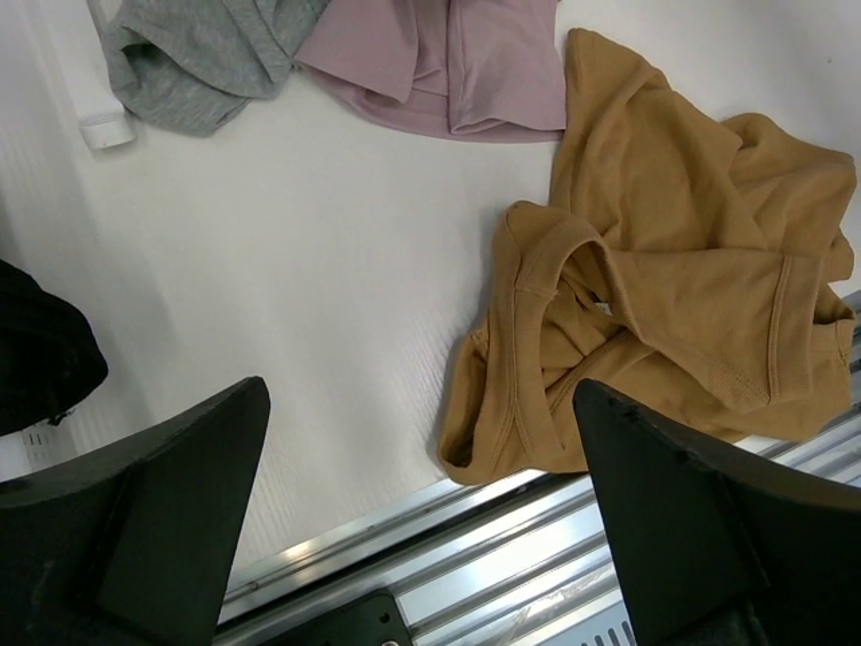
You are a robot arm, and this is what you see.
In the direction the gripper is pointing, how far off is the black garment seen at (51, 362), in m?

about 0.068 m

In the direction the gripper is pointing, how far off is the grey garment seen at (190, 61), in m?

about 0.272 m

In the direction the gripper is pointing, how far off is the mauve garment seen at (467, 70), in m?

about 0.309 m

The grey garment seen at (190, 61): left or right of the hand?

left

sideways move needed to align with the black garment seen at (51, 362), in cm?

left 18.4 cm

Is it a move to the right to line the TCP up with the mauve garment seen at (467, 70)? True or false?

true

